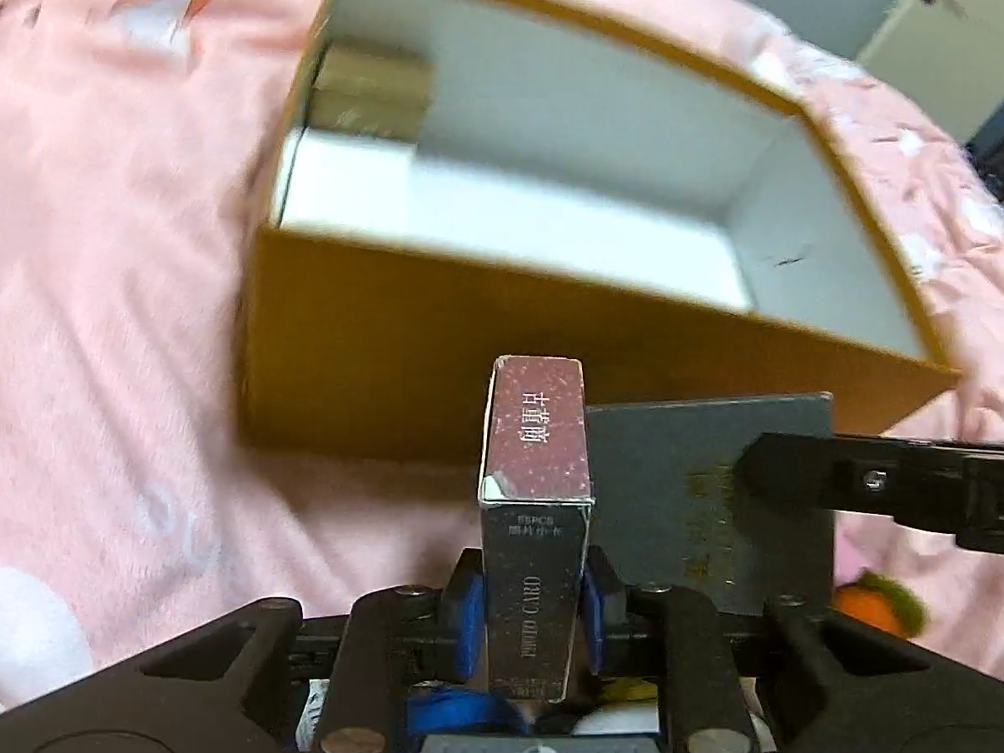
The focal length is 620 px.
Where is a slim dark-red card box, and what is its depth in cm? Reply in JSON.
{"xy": [536, 491], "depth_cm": 11.8}
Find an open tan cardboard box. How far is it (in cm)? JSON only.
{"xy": [452, 366], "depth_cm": 18.9}
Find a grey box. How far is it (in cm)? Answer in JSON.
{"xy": [668, 491], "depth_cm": 17.4}
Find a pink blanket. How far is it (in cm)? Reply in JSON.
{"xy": [37, 233], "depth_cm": 16.2}
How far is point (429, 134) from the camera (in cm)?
34.1
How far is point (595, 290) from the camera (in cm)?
16.7
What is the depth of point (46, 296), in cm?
15.0
